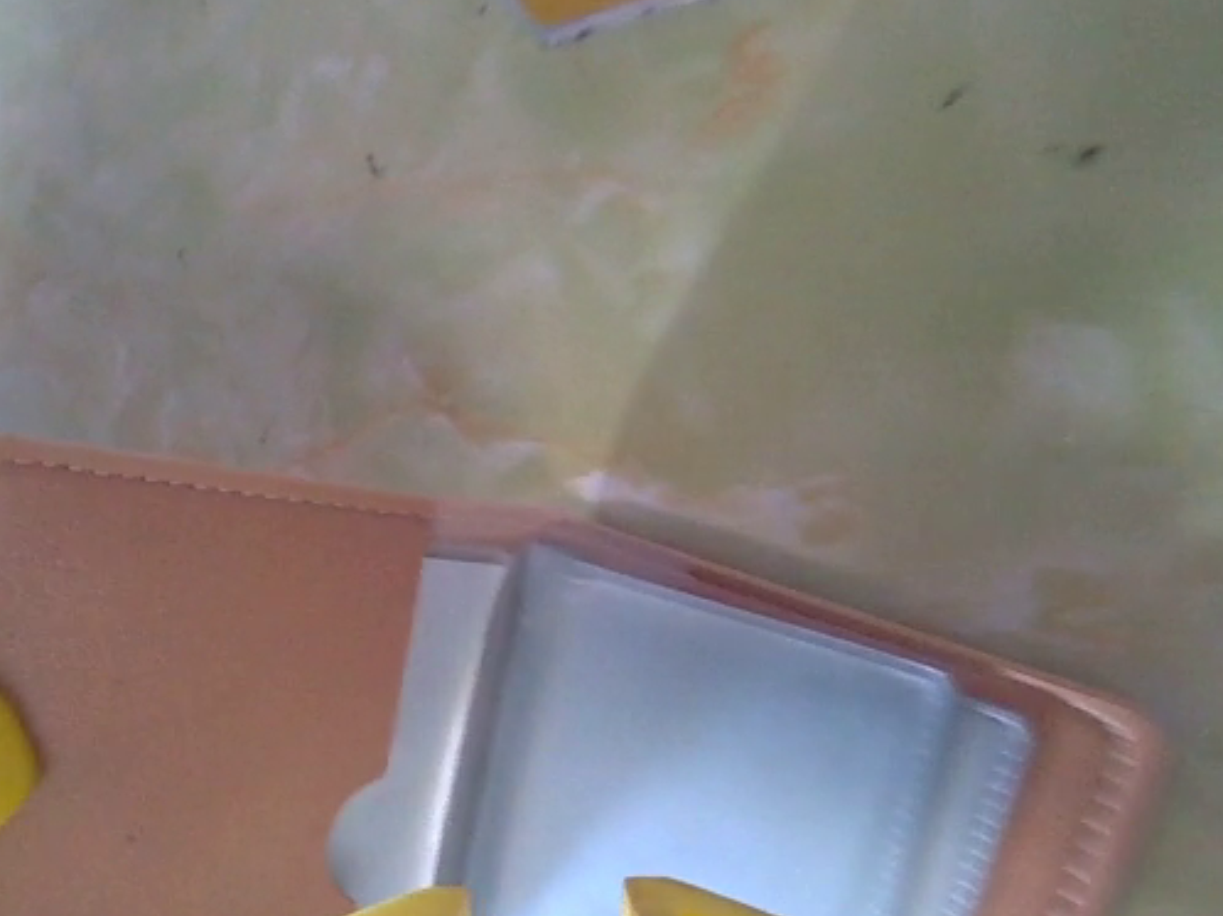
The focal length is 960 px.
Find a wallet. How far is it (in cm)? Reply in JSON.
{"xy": [305, 698], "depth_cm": 13.6}
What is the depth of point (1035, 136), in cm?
10.8
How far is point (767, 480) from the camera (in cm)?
12.9
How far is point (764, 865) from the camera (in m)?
0.13
